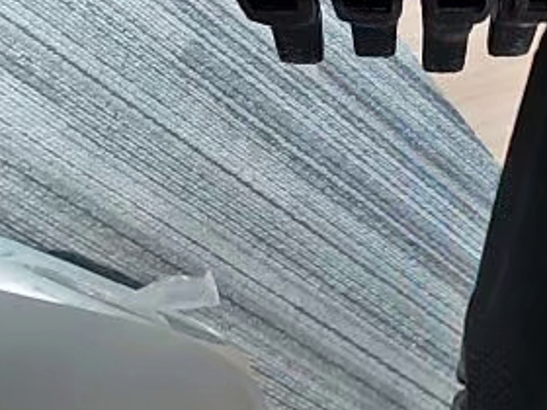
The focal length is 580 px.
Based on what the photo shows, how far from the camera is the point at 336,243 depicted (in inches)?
20.90

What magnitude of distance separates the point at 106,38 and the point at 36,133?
0.089 meters

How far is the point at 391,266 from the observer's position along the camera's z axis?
21.45 inches

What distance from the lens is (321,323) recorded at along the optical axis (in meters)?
0.525

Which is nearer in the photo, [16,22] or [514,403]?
[514,403]

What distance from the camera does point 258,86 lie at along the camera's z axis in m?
0.520

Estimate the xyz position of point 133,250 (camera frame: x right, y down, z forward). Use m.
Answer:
(-0.103, 0.033, 0.489)

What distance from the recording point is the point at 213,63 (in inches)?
20.12

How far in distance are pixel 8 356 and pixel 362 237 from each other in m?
0.426

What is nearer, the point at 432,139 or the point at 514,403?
the point at 514,403

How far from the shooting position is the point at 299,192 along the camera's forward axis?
0.525 meters

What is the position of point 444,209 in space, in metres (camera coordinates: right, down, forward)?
(0.168, 0.006, 0.562)

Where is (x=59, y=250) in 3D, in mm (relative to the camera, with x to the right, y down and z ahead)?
(-150, 31, 477)

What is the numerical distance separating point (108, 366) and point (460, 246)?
471 millimetres

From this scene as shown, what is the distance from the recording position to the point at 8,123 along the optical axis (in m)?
0.471

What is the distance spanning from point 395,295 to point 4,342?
1.463 feet

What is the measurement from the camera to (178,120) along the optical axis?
0.502 meters

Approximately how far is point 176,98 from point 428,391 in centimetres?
34.9

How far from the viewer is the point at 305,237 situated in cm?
52.4

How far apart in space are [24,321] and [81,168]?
1.167ft

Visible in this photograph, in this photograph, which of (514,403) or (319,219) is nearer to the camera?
(514,403)
